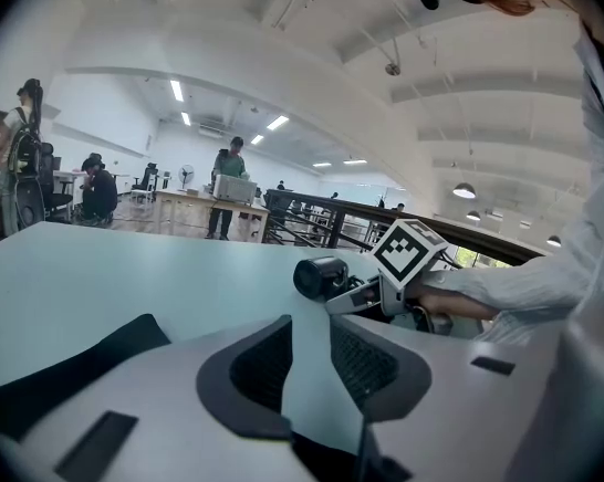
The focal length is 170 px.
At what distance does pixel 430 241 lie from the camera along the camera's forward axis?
0.172 metres

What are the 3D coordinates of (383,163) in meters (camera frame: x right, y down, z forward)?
(1.734, -1.674, 3.145)

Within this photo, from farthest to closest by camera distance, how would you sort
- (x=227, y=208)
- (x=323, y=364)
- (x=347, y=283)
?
(x=227, y=208), (x=347, y=283), (x=323, y=364)

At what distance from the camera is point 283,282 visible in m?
0.350

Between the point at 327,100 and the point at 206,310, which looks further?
the point at 327,100

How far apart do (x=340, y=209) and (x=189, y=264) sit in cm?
99.8

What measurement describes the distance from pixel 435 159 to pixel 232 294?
6.224 meters

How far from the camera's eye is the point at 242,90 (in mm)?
1593

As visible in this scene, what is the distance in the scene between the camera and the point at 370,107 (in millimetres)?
2541

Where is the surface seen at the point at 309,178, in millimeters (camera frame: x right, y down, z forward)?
(254, -2293, 5866)

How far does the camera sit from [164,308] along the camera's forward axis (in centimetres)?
17.9

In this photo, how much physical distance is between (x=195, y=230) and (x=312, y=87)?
310.1cm

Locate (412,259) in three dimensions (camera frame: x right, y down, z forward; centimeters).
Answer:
(13.3, 2.3, 17.8)

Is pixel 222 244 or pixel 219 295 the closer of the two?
pixel 219 295

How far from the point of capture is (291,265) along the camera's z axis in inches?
17.73

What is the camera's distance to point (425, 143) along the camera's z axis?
11.351 ft

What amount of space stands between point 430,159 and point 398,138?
204.7 cm

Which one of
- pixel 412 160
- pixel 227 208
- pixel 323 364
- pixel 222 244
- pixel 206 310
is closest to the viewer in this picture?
pixel 323 364

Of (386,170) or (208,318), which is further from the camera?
(386,170)

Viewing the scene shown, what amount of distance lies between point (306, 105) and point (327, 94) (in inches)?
19.04

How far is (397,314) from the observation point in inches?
7.54

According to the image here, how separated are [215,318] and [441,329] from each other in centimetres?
29.6

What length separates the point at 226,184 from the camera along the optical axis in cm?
160.4
